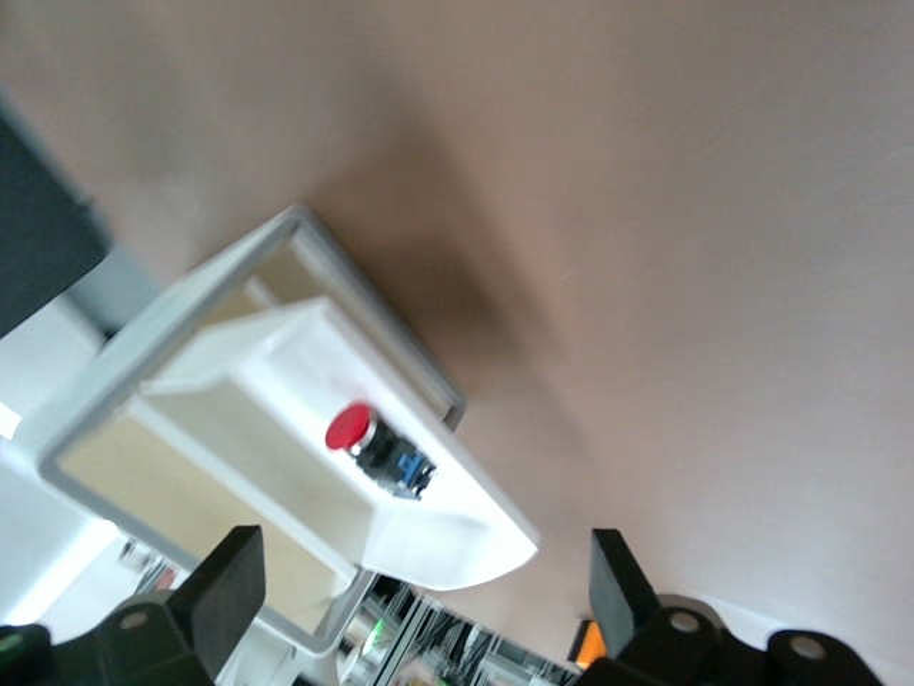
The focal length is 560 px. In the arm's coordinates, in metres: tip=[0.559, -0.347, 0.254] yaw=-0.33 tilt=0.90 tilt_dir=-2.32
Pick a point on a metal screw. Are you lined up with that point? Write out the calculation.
Metal screw: at (804, 646)
Going straight down, the gripper lands at: (645, 139)
Error right in the image: about 0.079 m
Error up in the image: about 0.059 m (measured parallel to the ground, though from here the point appears below the landing spot)
Image right, in the arm's axes = (cos(yaw), sin(yaw)) = (cos(-0.33), sin(-0.33)) = (0.946, -0.324)
Image up, in the arm's axes = (-sin(yaw), cos(yaw)) = (0.324, 0.946)
Move = error right * image right + error up * image up = 0.079 * (0.946, -0.324) + 0.059 * (0.324, 0.946) = (0.094, 0.030) m
Goal = tip + move = (0.559, -0.347) + (0.094, 0.030) = (0.653, -0.317) m
Distance to move = sqrt(0.094^2 + 0.030^2) = 0.099 m
Lined up (within 0.02 m)? 0.099 >= 0.02, so no
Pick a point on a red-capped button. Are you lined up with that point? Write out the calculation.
Red-capped button: at (350, 425)
Going straight down, the gripper lands at: (645, 139)
Error right in the image: about -0.133 m
Error up in the image: about -0.177 m
Image right, in the arm's axes = (cos(yaw), sin(yaw)) = (cos(-0.33), sin(-0.33)) = (0.946, -0.324)
Image up, in the arm's axes = (-sin(yaw), cos(yaw)) = (0.324, 0.946)
Move = error right * image right + error up * image up = -0.133 * (0.946, -0.324) + (-0.177) * (0.324, 0.946) = (-0.183, -0.124) m
Goal = tip + move = (0.559, -0.347) + (-0.183, -0.124) = (0.376, -0.471) m
Distance to move = sqrt((-0.183)^2 + (-0.124)^2) = 0.221 m
Lined up (within 0.02 m)? 0.221 >= 0.02, so no
